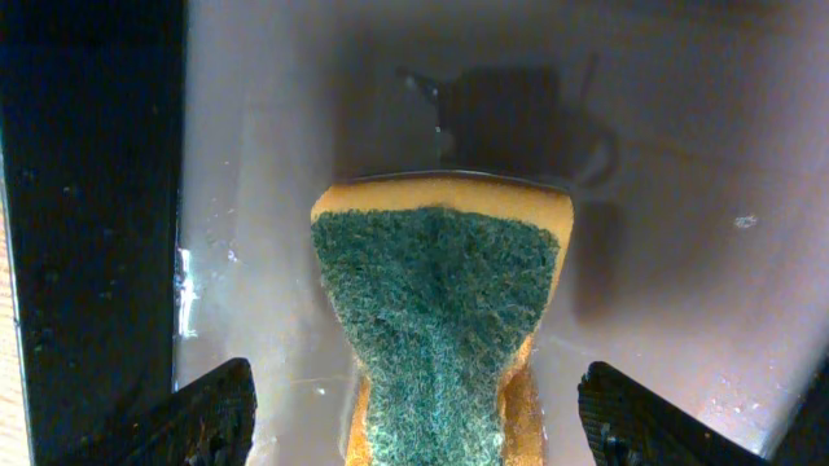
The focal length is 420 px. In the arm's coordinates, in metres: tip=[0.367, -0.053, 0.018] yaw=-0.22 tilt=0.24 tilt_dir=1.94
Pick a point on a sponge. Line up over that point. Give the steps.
Sponge: pixel (442, 246)
Spot straight below the gripper: (413, 382)
Gap right in the picture ≈ 0.006 m
Gap up in the picture ≈ 0.034 m
Picture right, in the arm's axes = (cos(yaw), sin(yaw)) = (cos(-0.22), sin(-0.22)) = (0.976, -0.218)
Picture up, in the arm's axes = (-sin(yaw), cos(yaw)) = (0.218, 0.976)
Move = gap right * picture right + gap up * picture up = 0.006 * (0.976, -0.218) + 0.034 * (0.218, 0.976) = (0.013, 0.032) m
Goal = tip + move = (0.367, -0.053) + (0.013, 0.032) = (0.380, -0.021) m
Length of the move = sqrt(0.013^2 + 0.032^2) = 0.035 m
Lined up to begin with (within 0.02 m)? 0.035 >= 0.02, so no
